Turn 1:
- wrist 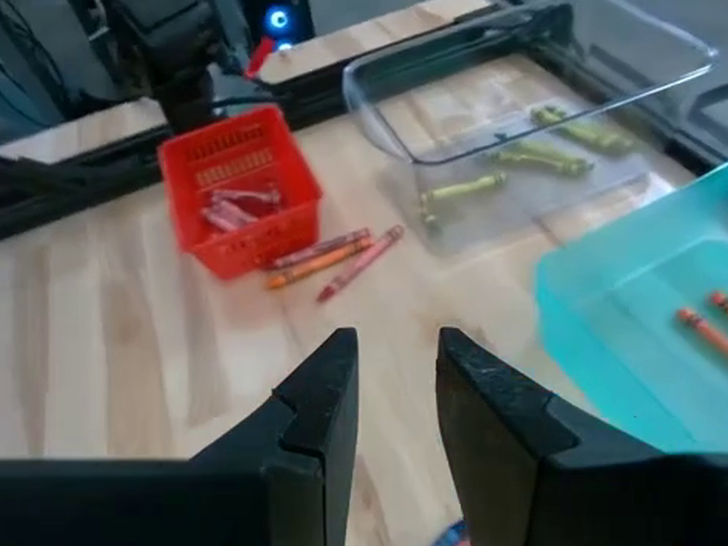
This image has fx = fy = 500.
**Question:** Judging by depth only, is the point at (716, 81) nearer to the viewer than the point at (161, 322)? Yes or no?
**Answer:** no

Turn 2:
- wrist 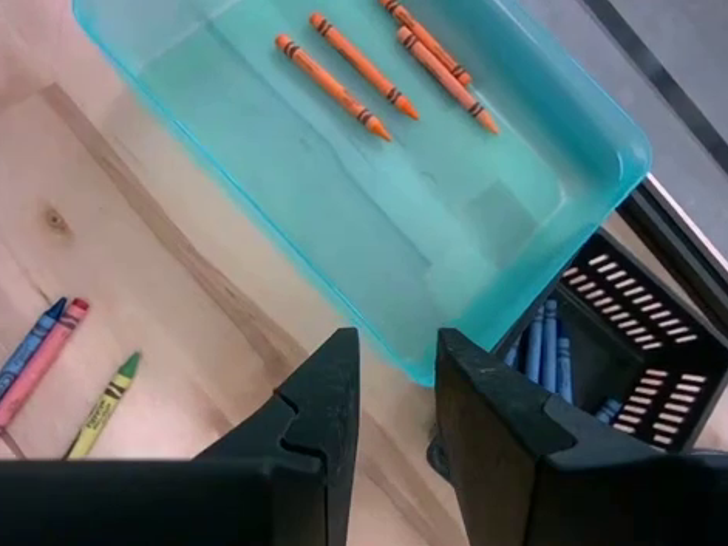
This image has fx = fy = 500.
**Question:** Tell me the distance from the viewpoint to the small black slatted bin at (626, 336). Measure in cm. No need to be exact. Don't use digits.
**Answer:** thirty-one centimetres

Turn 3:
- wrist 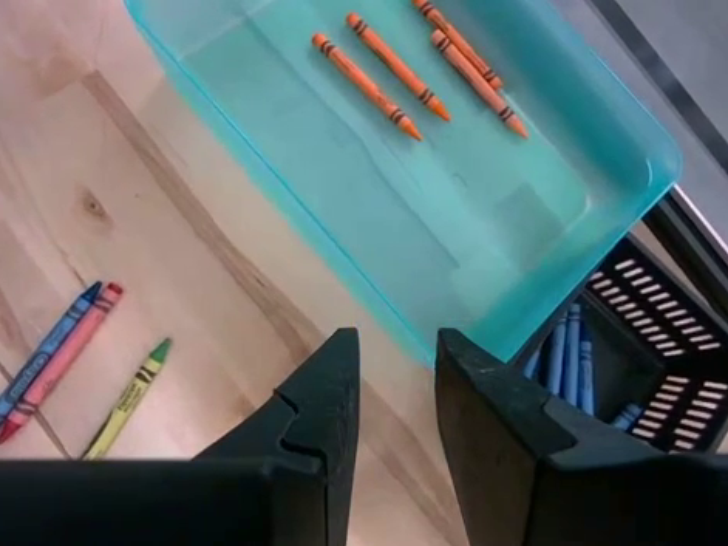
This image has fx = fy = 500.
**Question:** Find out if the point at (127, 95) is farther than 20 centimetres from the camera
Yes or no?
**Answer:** yes

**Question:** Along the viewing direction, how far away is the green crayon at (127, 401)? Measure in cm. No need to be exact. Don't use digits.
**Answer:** twenty-five centimetres

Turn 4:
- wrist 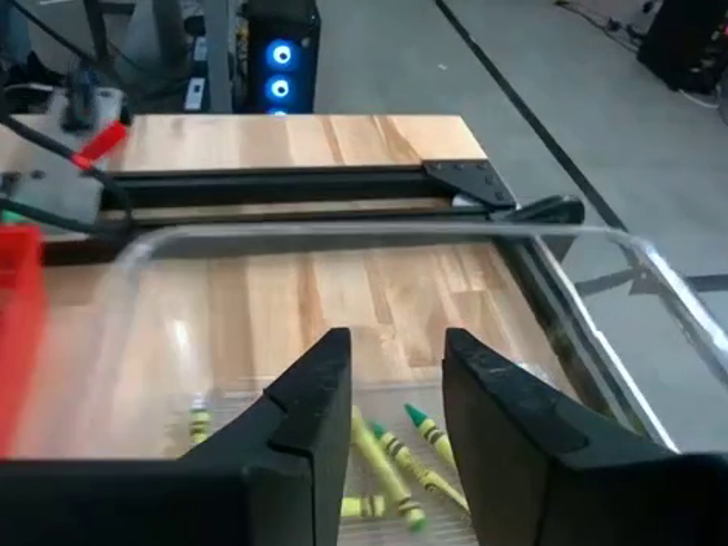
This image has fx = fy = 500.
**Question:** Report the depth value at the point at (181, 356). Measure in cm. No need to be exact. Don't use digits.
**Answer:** twenty-eight centimetres

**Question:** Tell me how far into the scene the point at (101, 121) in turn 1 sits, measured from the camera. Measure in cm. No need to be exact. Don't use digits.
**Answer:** sixty-one centimetres

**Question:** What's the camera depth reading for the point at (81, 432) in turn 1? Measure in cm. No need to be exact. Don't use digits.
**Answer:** thirty-four centimetres

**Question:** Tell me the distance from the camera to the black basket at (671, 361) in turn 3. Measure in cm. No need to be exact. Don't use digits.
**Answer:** thirty-one centimetres

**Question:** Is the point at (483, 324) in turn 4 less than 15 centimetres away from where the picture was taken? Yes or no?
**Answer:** no

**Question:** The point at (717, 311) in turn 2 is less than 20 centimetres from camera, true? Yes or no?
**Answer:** no

